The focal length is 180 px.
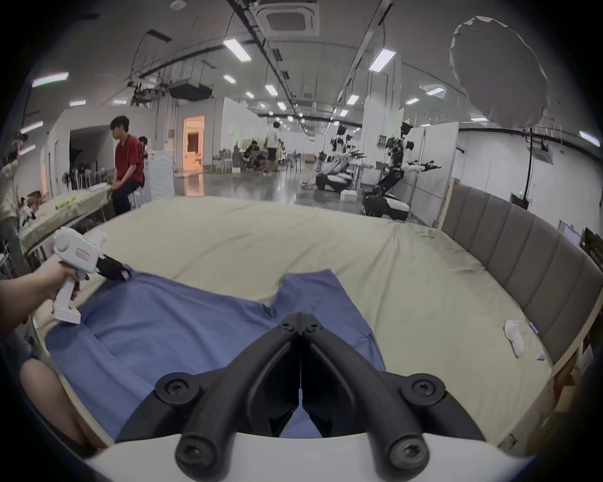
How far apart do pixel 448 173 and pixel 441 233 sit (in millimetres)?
1804

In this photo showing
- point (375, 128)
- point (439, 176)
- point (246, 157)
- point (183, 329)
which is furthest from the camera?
point (246, 157)

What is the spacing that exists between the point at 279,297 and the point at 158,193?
9.363ft

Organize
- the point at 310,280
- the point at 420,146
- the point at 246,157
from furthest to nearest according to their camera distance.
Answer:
the point at 246,157
the point at 420,146
the point at 310,280

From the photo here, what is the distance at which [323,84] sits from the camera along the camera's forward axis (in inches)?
229.26

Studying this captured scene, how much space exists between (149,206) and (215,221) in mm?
587

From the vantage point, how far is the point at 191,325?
25.7 cm

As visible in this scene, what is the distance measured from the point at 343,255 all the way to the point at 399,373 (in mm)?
384

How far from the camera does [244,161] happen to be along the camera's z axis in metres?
6.101

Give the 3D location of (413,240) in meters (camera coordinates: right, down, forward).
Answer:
(0.538, -0.003, 0.749)

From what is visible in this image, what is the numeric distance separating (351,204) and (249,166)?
15.376ft

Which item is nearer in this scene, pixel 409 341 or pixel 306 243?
pixel 409 341

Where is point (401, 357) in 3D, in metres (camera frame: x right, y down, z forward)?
(0.179, 0.208, 0.245)

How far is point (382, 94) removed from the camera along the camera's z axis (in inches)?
166.30

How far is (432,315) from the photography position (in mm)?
336

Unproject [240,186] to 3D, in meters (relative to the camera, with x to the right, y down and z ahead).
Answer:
(-1.386, -1.259, 3.799)

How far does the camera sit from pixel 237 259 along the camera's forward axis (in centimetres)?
46.6

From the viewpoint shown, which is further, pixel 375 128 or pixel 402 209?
pixel 375 128

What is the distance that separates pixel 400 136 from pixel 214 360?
2964mm

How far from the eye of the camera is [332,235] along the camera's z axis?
0.689 meters

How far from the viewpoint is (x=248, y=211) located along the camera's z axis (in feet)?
2.775

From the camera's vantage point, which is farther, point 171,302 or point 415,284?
point 415,284

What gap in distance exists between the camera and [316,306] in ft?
1.118
